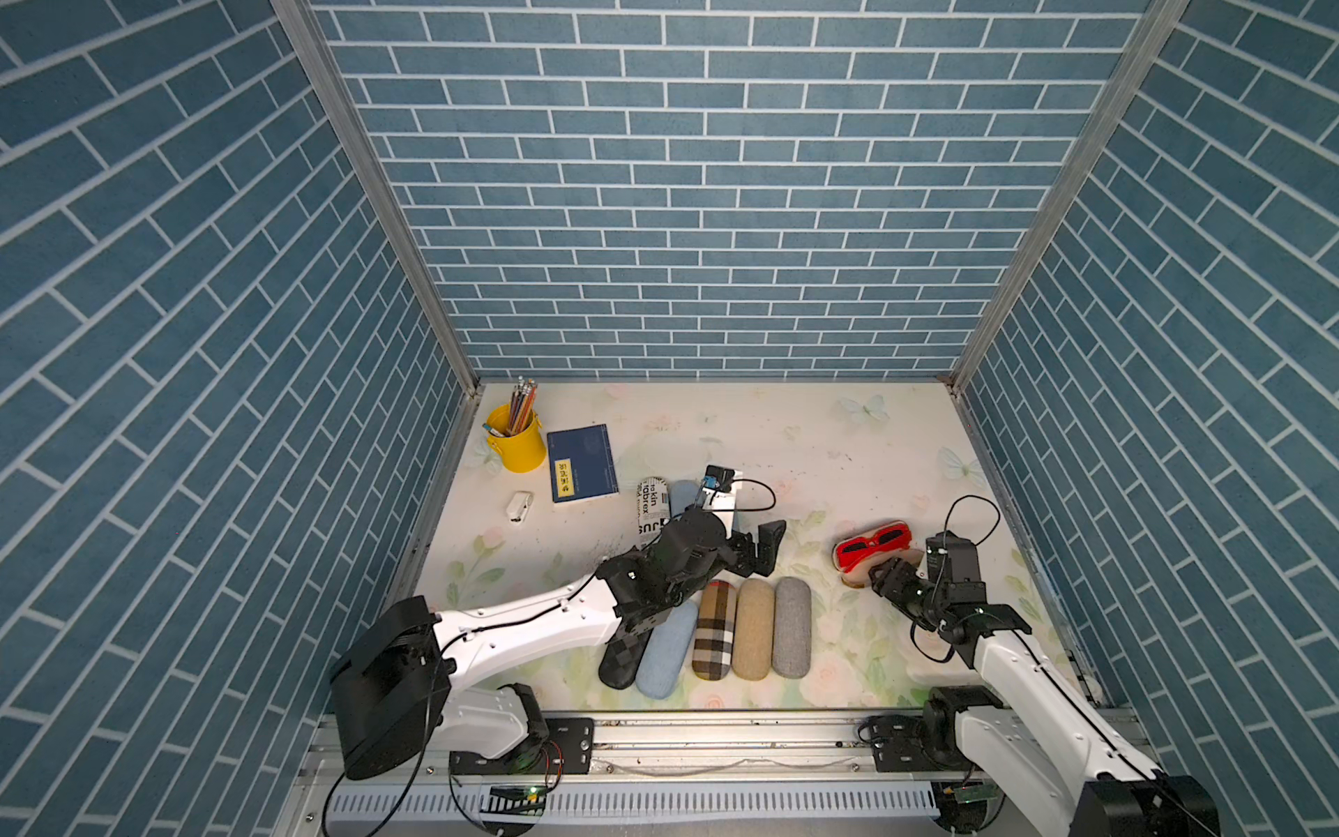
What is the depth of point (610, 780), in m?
0.727
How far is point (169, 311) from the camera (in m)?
0.545
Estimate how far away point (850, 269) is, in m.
1.035
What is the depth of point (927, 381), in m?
1.283
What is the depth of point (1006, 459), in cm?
110.0
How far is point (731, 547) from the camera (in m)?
0.679
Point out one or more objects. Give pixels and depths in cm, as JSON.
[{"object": "grey case tortoise sunglasses", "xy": [792, 596], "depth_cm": 86.8}, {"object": "beige case purple glasses", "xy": [754, 637], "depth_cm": 82.0}, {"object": "yellow pencil cup", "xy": [522, 450], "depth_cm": 100.4}, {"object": "dark blue book", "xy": [583, 463], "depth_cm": 107.5}, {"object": "coloured pencils bundle", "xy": [522, 399], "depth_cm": 98.2}]
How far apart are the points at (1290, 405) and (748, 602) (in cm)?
71.8
